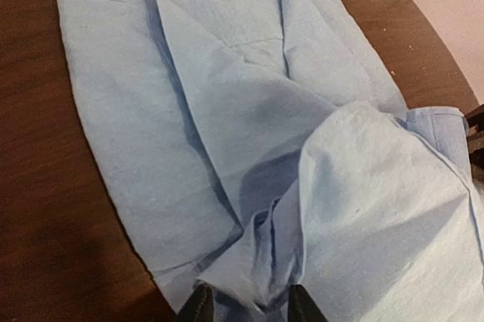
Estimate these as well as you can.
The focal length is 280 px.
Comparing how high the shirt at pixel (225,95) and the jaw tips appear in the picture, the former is higher.
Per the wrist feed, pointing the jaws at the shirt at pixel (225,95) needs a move up.
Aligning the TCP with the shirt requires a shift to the left.
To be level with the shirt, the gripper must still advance 9.6 cm.
